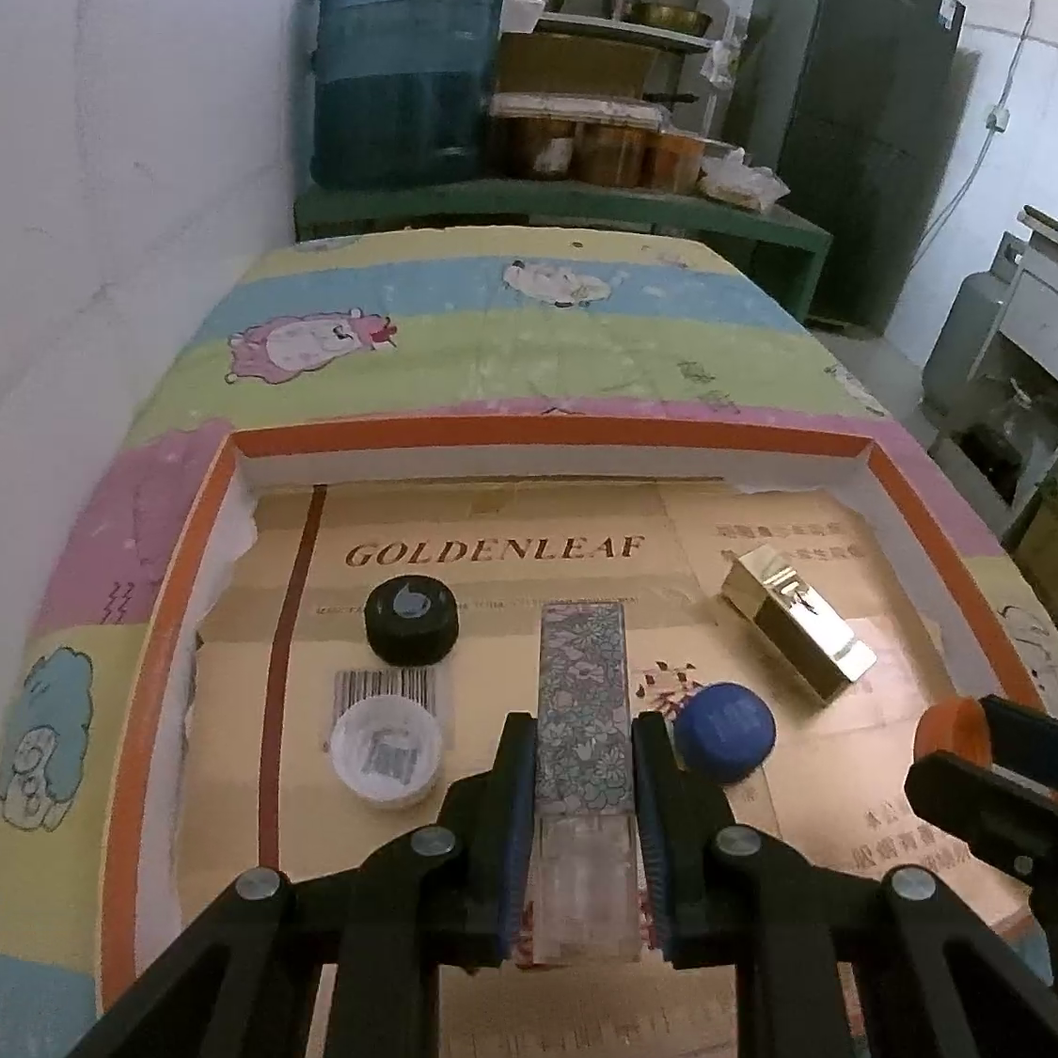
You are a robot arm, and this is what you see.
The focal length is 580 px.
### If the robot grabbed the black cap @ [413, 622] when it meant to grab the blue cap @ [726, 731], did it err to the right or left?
Left.

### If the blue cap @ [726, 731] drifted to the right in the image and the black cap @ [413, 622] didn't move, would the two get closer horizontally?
No.

